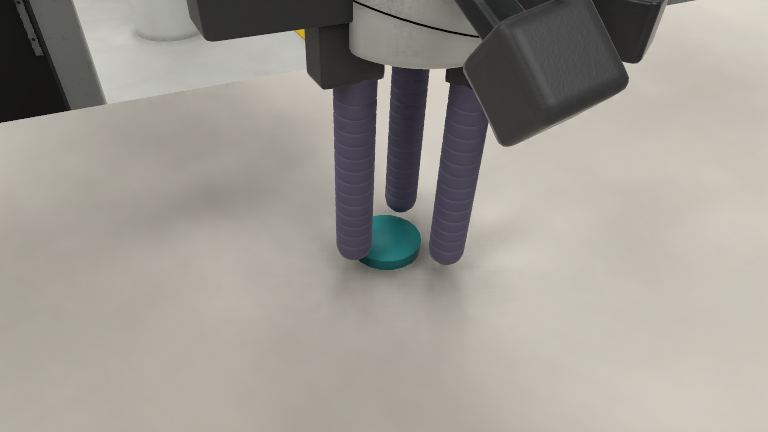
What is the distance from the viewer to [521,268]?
0.259 m

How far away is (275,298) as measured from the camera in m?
0.238

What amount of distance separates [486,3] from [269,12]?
0.064 meters

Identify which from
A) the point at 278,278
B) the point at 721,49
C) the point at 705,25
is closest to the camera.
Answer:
the point at 278,278

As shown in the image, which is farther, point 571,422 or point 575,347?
point 575,347

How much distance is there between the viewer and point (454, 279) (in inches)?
9.91

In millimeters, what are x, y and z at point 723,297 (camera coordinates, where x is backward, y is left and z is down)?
(-249, -164, 39)

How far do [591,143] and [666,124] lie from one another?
2.86 inches

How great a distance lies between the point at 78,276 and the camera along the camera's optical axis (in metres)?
0.245

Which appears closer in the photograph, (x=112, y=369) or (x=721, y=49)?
(x=112, y=369)

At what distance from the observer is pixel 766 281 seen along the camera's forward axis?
0.258 m

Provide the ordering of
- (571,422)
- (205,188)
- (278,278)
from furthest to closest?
(205,188) → (278,278) → (571,422)

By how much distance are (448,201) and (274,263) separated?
0.094 metres

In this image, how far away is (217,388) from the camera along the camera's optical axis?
0.662 ft

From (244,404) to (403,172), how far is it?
0.418 feet

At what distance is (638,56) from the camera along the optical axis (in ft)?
0.489

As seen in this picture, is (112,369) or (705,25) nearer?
(112,369)

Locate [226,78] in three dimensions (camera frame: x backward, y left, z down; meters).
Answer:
(-2.365, 0.721, -0.630)

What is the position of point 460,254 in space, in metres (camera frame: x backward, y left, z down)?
(-0.241, -0.036, 0.018)

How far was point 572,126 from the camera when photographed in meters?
0.375

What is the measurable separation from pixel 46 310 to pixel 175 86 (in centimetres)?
228.1

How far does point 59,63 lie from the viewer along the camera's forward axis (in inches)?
35.66

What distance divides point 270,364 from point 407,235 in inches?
3.66
